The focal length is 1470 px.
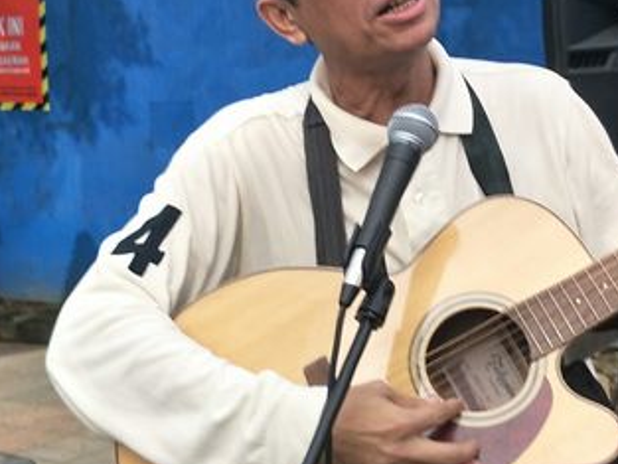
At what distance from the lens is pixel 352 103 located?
8.33 feet

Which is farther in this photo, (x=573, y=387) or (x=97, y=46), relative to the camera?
(x=97, y=46)

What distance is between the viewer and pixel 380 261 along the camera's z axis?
223cm

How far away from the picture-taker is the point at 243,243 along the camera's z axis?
2554 mm

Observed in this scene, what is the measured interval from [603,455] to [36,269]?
28.2ft

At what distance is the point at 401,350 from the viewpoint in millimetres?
2394

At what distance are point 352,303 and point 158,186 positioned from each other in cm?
47

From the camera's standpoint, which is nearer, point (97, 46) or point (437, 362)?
point (437, 362)

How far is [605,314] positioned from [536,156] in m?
0.34

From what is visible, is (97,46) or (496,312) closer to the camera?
(496,312)

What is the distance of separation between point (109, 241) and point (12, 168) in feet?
26.8

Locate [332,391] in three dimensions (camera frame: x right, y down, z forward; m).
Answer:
(0.04, 0.23, 2.16)

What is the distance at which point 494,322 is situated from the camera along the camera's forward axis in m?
2.41

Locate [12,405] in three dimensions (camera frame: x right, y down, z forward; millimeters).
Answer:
(-1656, 968, 8408)

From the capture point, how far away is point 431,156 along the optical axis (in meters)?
2.49

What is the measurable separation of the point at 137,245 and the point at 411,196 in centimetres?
47

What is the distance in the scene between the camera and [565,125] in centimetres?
252

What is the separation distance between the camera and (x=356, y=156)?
8.11ft

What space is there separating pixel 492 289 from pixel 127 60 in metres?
7.59

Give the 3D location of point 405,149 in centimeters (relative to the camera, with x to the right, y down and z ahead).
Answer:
(14, -12, 216)

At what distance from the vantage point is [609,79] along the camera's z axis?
520 centimetres
